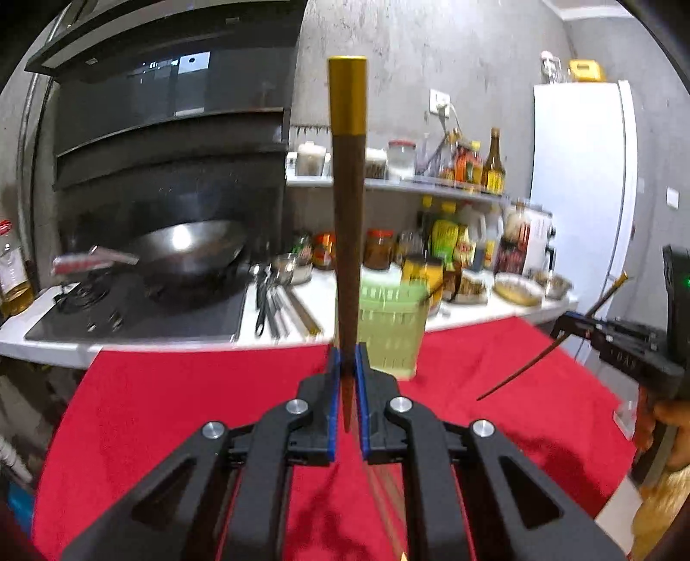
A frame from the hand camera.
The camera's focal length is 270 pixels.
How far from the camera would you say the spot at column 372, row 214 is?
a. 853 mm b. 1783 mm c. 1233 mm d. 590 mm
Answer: a.
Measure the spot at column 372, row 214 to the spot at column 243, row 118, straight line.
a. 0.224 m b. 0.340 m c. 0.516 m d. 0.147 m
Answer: c.
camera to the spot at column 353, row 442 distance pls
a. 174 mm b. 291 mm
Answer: b.
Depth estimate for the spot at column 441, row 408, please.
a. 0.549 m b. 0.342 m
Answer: b.
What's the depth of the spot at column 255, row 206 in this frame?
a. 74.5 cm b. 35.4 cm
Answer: a.
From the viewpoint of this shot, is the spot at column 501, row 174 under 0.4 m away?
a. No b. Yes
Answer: a.
